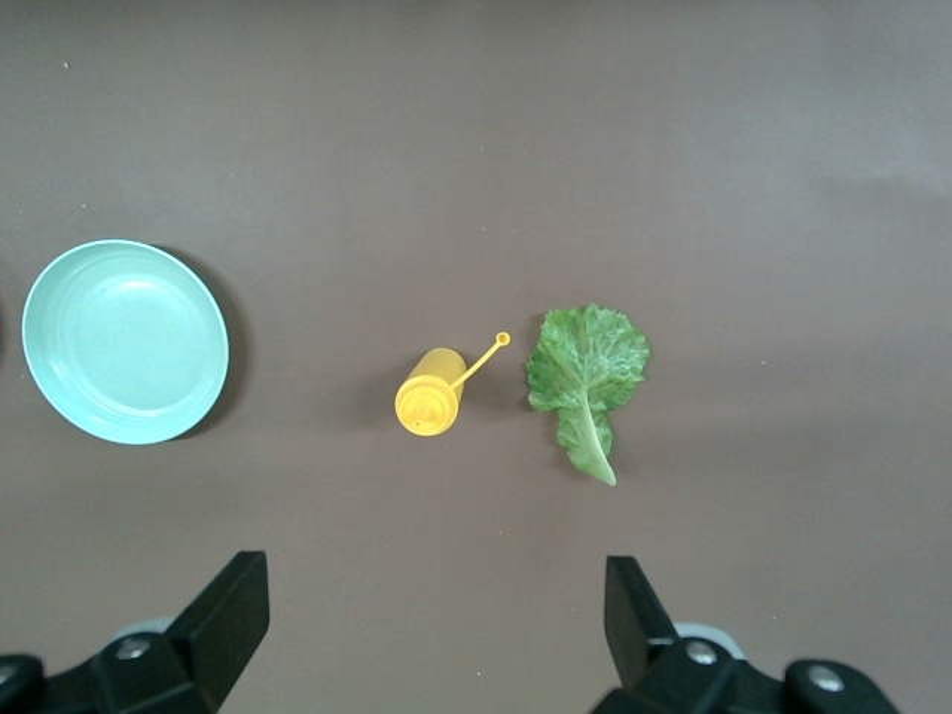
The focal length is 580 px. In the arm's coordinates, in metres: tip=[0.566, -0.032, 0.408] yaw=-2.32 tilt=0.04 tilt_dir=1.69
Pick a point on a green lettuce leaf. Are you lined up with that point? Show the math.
Green lettuce leaf: at (589, 356)
Spot straight below the gripper: (476, 358)
Error right in the picture ≈ 0.108 m
Error up in the picture ≈ 0.004 m
Picture right, in the arm's axes = (cos(yaw), sin(yaw)) = (cos(-2.32), sin(-2.32)) = (-0.681, -0.732)
Picture up, in the arm's axes = (-sin(yaw), cos(yaw)) = (0.732, -0.681)
Move = error right × picture right + error up × picture up = 0.108 × (-0.681, -0.732) + 0.004 × (0.732, -0.681) = (-0.071, -0.082) m
Target = tip + move = (0.566, -0.032) + (-0.071, -0.082) = (0.495, -0.114) m
Distance to move = √((-0.071)² + (-0.082)²) = 0.108 m
Lined up (within 0.02 m)? 0.108 ≥ 0.02, so no
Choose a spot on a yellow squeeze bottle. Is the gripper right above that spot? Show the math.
Yellow squeeze bottle: at (432, 393)
Spot straight below the gripper: (476, 358)
Error right in the picture ≈ -0.029 m
Error up in the picture ≈ -0.004 m
Picture right, in the arm's axes = (cos(yaw), sin(yaw)) = (cos(-2.32), sin(-2.32)) = (-0.681, -0.732)
Picture up, in the arm's axes = (-sin(yaw), cos(yaw)) = (0.732, -0.681)
Move = error right × picture right + error up × picture up = -0.029 × (-0.681, -0.732) + (-0.004) × (0.732, -0.681) = (0.017, 0.024) m
Target = tip + move = (0.566, -0.032) + (0.017, 0.024) = (0.583, -0.008) m
Distance to move = √(0.017² + 0.024²) = 0.029 m
Lined up (within 0.02 m)? 0.029 ≥ 0.02, so no
